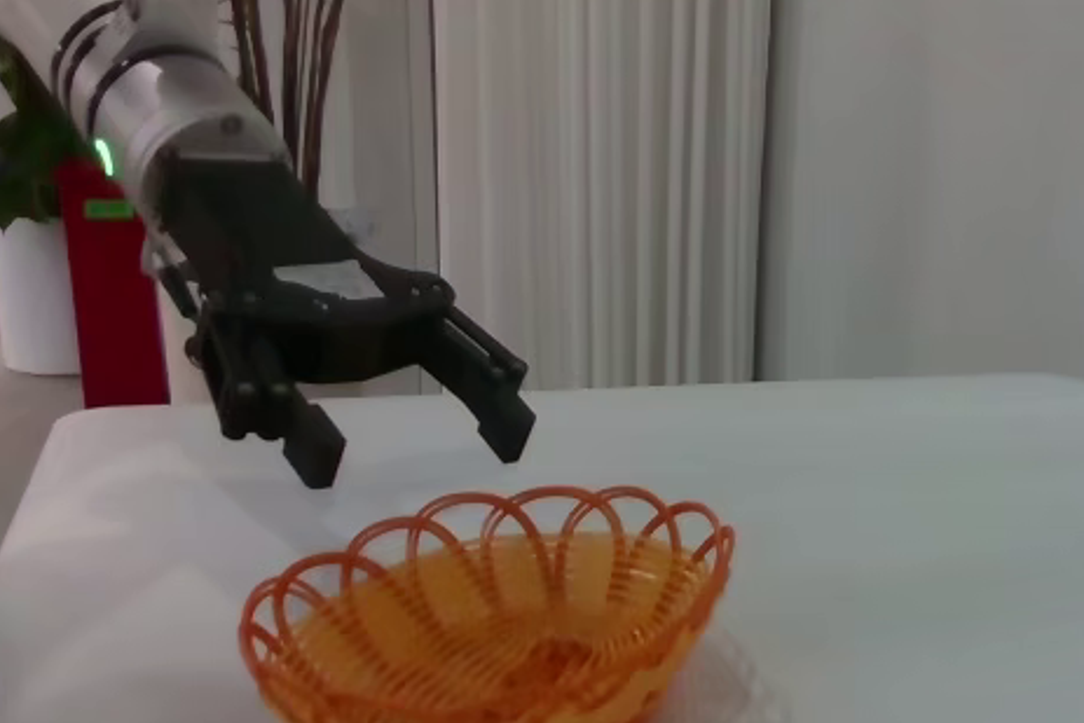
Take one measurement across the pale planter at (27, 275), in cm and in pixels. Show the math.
True span ≈ 33.2 cm
Edges: (20, 220), (41, 373)
Span in pixels = √((41 − 20)² + (373 − 220)²) = 154 px
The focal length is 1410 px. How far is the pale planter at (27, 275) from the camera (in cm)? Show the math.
Distance = focal length × true span / span in pixels = 1410 × 33.2 / 154 = 304.0 cm
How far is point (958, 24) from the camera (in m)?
1.17
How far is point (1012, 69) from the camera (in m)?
1.07
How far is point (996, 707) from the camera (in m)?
0.46
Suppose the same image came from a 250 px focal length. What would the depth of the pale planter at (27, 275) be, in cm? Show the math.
Distance = focal length × true span / span in pixels = 250 × 33.2 / 154 = 53.9 cm
